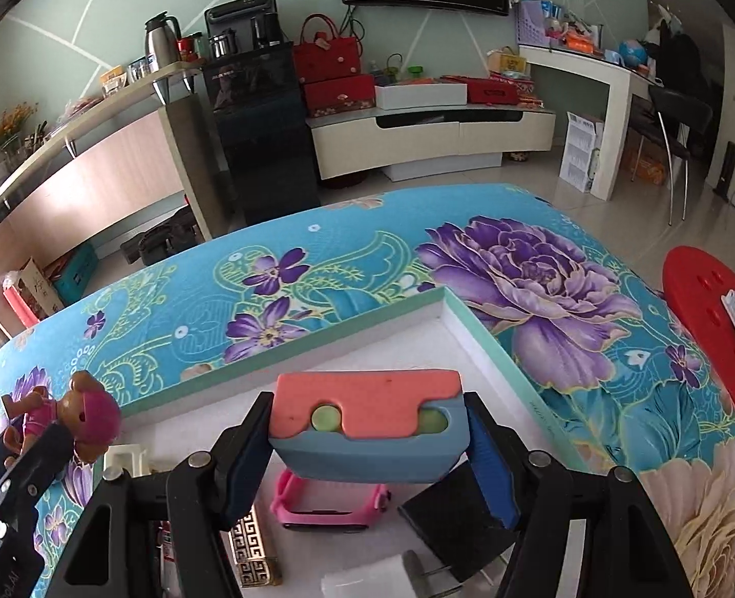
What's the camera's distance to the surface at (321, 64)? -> 41.8 in.
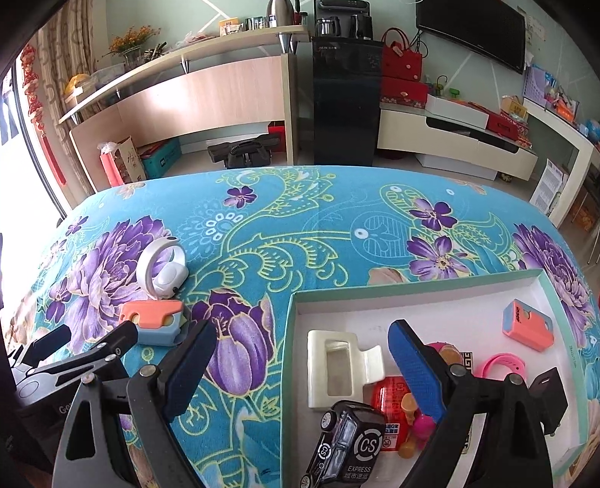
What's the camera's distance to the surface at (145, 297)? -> 7.8 in.
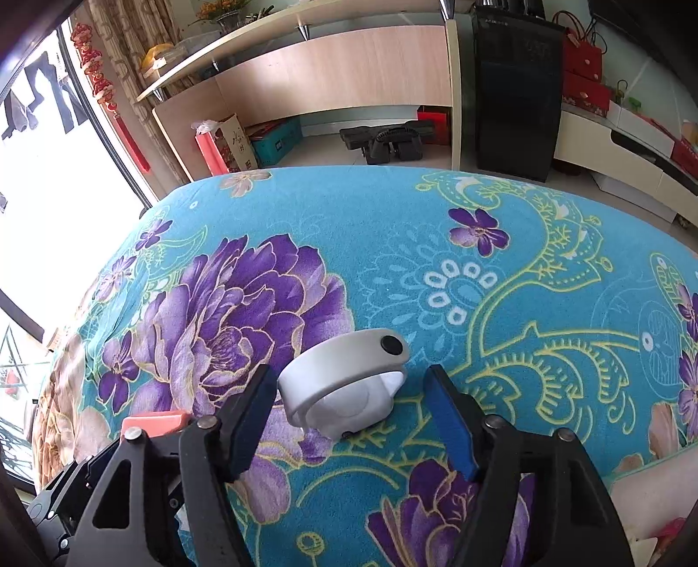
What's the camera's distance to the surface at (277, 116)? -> 45.9 in.
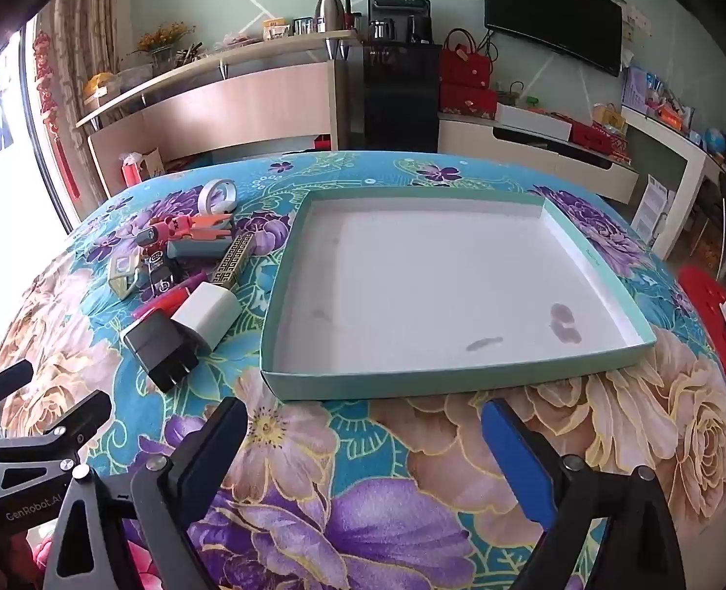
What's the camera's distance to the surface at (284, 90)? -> 47.6 in.
